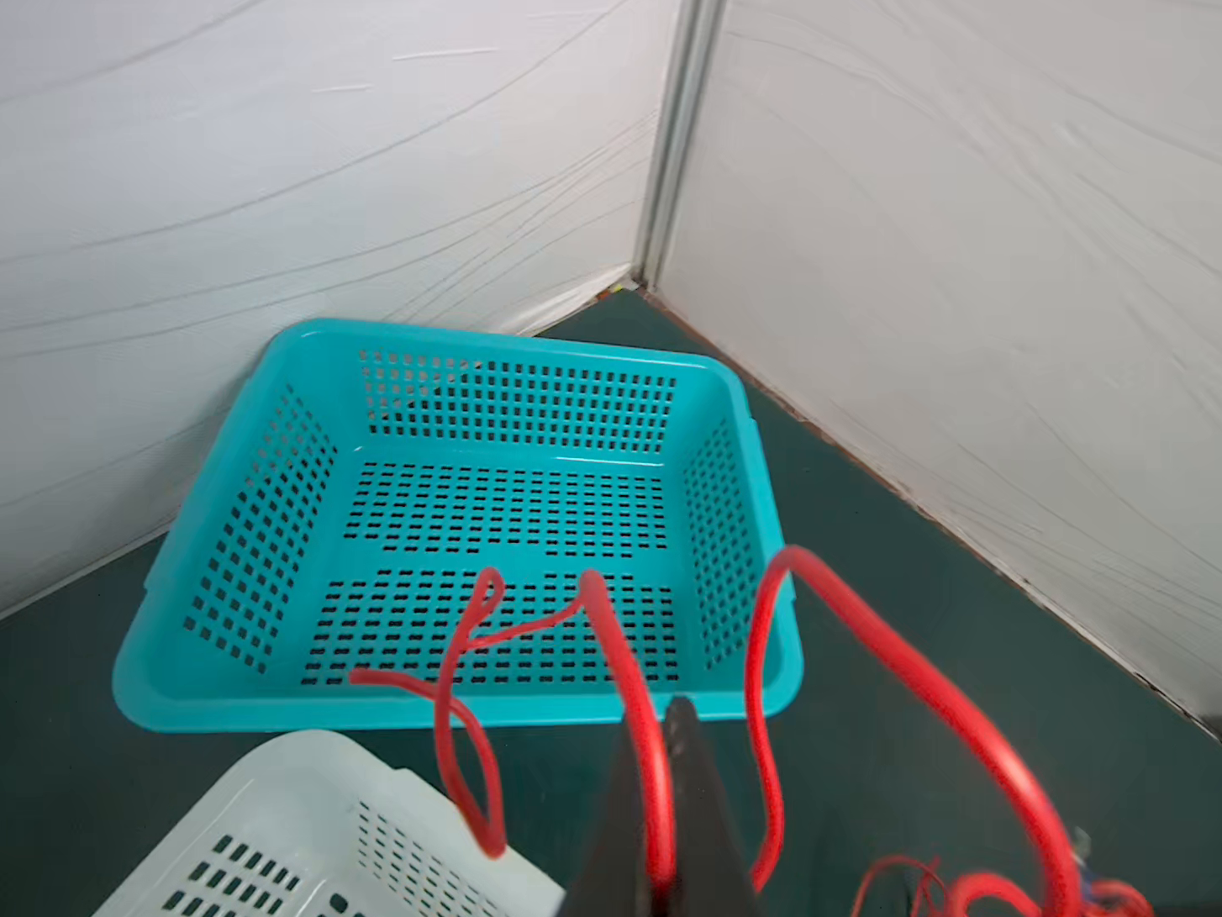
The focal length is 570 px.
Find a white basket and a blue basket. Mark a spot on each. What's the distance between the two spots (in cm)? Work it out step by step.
White basket: at (322, 847), depth ≈ 28.6 cm
Blue basket: at (418, 455), depth ≈ 48.3 cm
Offset across the image ≈ 17.8 cm
Depth offset = 48.3 - 28.6 = 19.7 cm
Straight-line distance = sqrt(offset across the image^2 + depth offset^2) = sqrt(17.8^2 + 19.7^2) = 26.6 cm
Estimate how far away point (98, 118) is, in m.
0.27
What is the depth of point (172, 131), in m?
0.29
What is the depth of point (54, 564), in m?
0.38
